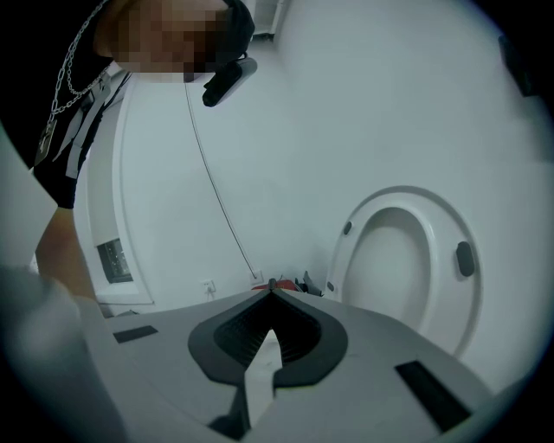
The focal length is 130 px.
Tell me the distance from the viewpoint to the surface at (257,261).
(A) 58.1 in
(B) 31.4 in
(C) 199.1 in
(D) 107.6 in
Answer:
(B) 31.4 in
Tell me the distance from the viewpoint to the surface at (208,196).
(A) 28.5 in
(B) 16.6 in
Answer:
(A) 28.5 in
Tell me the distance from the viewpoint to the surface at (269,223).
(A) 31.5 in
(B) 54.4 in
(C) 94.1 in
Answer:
(A) 31.5 in
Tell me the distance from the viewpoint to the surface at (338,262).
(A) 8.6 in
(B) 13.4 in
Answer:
(B) 13.4 in
